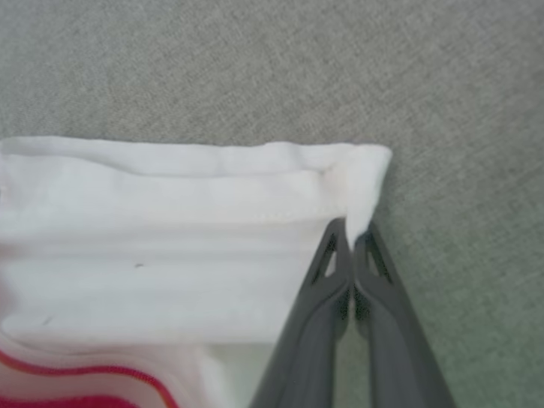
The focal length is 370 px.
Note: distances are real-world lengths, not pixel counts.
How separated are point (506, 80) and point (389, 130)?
0.036 m

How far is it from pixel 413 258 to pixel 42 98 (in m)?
0.161

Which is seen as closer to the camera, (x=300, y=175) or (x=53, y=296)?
(x=300, y=175)

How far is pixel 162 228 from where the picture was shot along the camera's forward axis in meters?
0.131

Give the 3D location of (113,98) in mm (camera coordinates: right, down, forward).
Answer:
(-59, -40, 151)

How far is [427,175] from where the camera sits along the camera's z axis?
0.327 feet

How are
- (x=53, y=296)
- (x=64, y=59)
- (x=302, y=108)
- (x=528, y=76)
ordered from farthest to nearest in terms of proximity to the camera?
(x=64, y=59), (x=53, y=296), (x=302, y=108), (x=528, y=76)

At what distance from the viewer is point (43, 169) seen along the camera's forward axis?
5.95 inches

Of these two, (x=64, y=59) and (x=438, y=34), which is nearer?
(x=438, y=34)

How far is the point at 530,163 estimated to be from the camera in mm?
88

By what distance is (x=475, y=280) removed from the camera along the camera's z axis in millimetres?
92

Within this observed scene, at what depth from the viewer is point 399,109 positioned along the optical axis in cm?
10.4

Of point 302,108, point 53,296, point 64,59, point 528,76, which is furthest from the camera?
point 64,59

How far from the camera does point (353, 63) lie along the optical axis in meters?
0.112

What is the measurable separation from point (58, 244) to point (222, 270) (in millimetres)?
65

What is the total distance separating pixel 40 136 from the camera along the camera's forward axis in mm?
160

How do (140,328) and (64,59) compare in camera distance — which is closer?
(140,328)

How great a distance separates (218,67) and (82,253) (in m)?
0.081

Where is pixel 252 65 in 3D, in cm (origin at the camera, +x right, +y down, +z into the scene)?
(-0.6, -4.7, 12.7)

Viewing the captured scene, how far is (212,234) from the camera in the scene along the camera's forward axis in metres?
0.124

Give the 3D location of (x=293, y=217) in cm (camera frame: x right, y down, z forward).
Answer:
(0.7, 0.4, 11.2)

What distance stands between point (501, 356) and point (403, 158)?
0.202 ft

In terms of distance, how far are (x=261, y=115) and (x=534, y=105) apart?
0.271 ft
